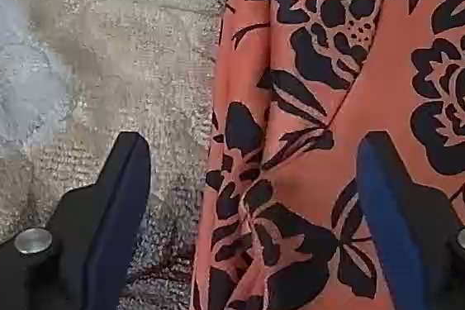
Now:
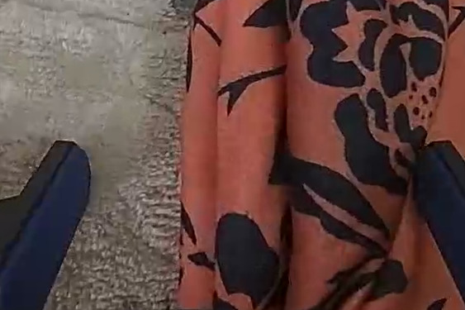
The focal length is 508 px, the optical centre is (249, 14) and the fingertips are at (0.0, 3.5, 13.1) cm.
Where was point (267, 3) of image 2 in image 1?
out of view
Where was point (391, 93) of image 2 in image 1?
[330, 25]
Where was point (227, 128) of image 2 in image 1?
[234, 57]
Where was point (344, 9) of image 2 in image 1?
out of view
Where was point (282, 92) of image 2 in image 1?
[267, 35]
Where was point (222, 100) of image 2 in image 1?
[233, 42]
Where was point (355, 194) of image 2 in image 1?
[301, 87]
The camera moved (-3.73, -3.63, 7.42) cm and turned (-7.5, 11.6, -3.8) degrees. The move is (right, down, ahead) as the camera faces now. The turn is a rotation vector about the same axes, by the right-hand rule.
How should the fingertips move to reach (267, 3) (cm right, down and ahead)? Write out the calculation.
Same point in image 1: out of view, so can't triangulate
Depth by eye ≈ 12.1 cm
Right of the camera = (x - centre x) × depth / focal length = (267 - 249) × 12.1 / 508 = 0.4 cm
Down from the camera = (y - centre y) × depth / focal length = (3 - 14) × 12.1 / 508 = -0.3 cm
Offset = (right, down, depth) - fingertips = (0.4, -0.3, 12.1) - (0.0, 3.5, 13.1) = (0.4, -3.8, -1.0) cm
Between the fingers? no
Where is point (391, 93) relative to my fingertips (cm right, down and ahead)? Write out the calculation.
Same point in image 1: (330, 25)
Lens distortion: small
With the camera's turn undone = (330, 25) rotated by (7.5, -11.6, 3.8) degrees = (228, -40)
Shift in x = 228 - 391 = -163 px
Pixels from centre = 228 - 249 = -21 px
Depth = (focal length × move right - pixels from centre × move ahead) / shift = (508 × (-3.73) - (-21) × 7.42) / (-163) = (-1894.84 - (-155.82)) / (-163) = -1739.02 / (-163) = 10.7 cm
Right of the camera = (x - centre x) × depth / focal length = (391 - 249) × 10.7 / 508 = 3.0 cm
Down from the camera = (y - centre y) × depth / focal length = (93 - 14) × 10.7 / 508 = 1.7 cm
Offset = (right, down, depth) - fingertips = (3.0, 1.7, 10.7) - (0.0, 3.5, 13.1) = (3.0, -1.8, -2.4) cm
Between the fingers? no
